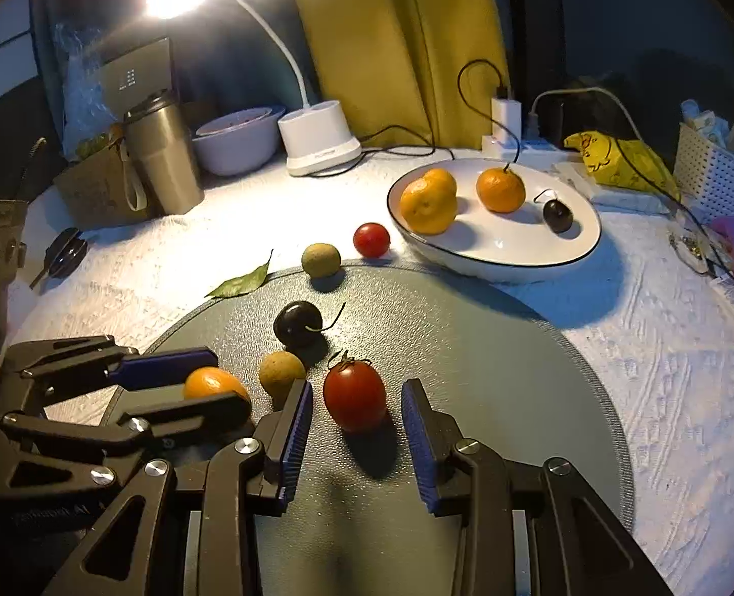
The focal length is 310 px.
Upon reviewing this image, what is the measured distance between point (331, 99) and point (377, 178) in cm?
16.9

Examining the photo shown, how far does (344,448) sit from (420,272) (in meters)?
0.13

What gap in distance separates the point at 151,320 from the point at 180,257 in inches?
3.38

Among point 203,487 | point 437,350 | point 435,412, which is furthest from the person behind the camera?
point 437,350

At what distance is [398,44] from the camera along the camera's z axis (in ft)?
0.94

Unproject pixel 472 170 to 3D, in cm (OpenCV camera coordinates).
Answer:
(10.8, -12.9, 28.3)

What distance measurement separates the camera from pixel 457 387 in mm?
147

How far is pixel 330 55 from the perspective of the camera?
12.89 inches

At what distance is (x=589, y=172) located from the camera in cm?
26.4

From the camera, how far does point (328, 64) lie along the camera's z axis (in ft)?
1.12

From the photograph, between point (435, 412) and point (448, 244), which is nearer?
point (435, 412)

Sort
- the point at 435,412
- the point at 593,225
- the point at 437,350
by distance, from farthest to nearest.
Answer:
the point at 593,225
the point at 437,350
the point at 435,412

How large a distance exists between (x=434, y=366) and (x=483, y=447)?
8.1 cm

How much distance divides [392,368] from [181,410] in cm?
10.5

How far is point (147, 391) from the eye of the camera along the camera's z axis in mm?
163

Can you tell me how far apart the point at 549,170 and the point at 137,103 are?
2.112 ft

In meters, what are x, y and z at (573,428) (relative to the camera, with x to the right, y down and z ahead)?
(0.102, 0.063, 0.118)

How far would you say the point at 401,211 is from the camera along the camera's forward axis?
22.8 centimetres

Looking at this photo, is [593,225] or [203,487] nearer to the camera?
[203,487]

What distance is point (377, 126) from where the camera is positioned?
40.9 cm

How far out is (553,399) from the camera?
0.13 meters

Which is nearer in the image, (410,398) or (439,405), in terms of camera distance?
(410,398)

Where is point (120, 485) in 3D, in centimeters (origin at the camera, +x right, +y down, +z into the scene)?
(-7.2, 5.5, 5.7)
